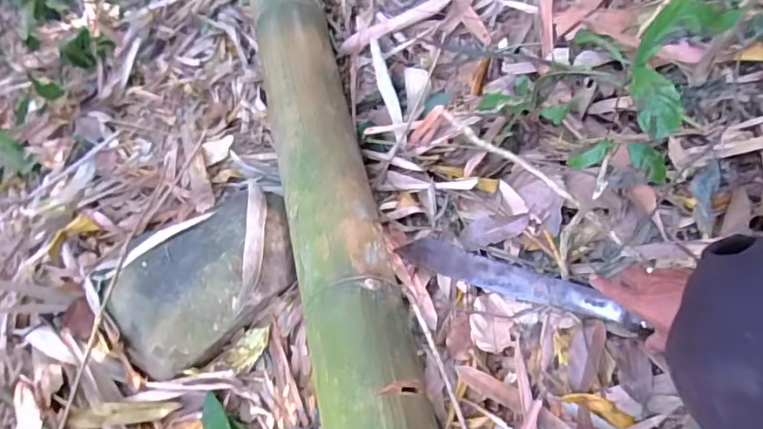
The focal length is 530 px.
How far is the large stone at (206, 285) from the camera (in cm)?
74.5
